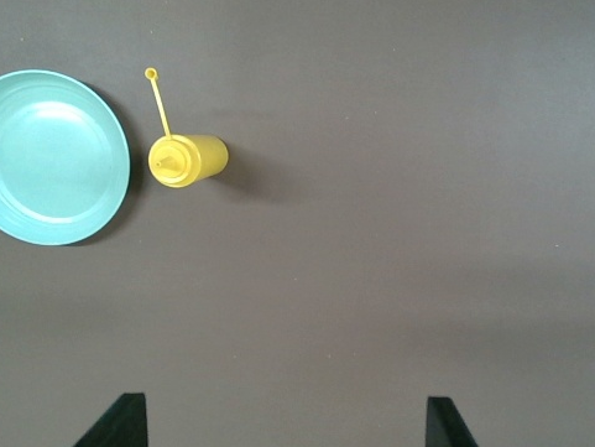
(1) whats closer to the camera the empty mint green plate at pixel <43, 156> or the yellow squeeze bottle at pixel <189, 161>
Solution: The yellow squeeze bottle is closer.
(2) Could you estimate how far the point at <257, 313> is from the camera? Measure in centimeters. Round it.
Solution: Estimated at 60 centimeters.
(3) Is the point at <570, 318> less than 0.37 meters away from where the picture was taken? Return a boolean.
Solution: False
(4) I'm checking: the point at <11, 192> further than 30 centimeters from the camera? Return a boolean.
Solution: True
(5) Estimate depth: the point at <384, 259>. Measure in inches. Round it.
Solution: I'd say 23 inches.
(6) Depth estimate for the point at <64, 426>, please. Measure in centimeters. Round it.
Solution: 64 centimeters, roughly.
